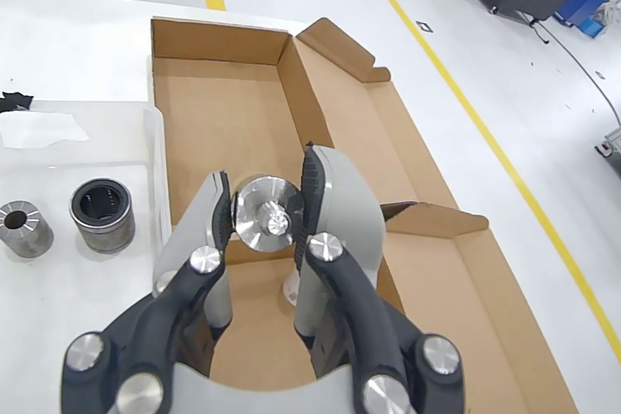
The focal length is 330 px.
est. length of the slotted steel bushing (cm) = 5.9
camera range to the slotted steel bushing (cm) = 28.5
